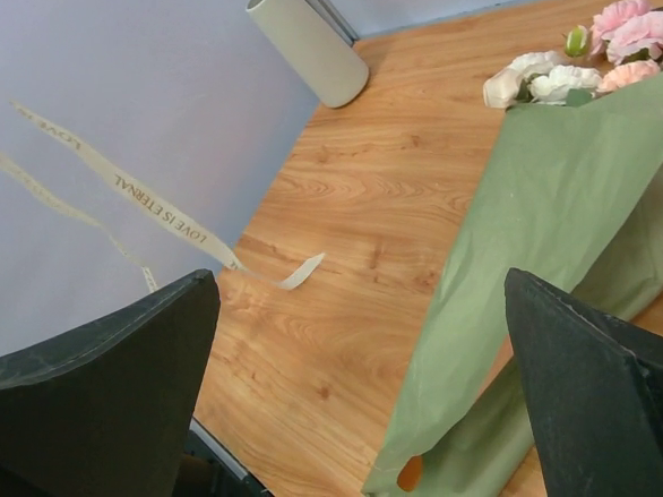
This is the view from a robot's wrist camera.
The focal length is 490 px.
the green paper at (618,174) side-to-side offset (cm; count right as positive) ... +16.6
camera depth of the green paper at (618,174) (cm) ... 30.2
